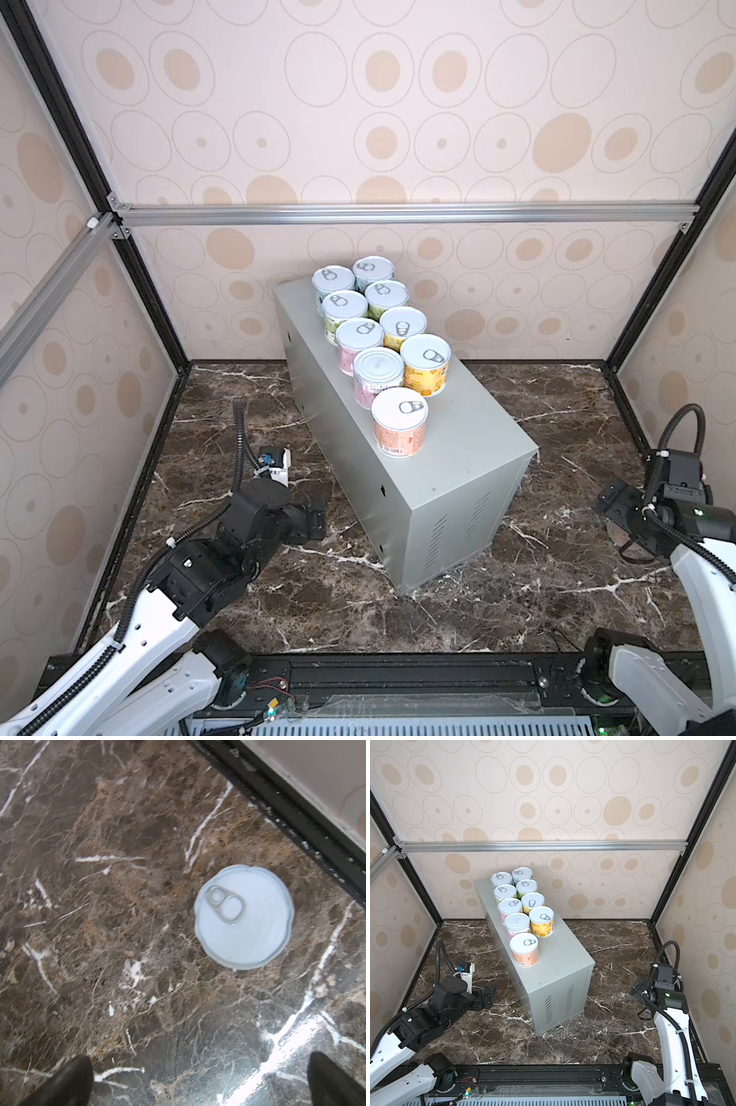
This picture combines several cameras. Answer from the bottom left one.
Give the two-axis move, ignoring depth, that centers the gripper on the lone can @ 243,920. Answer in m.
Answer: 0.035 m to the right, 0.022 m up.
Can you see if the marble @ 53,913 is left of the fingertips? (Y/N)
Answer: Y.
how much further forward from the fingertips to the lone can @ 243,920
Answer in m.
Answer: 0.095 m.
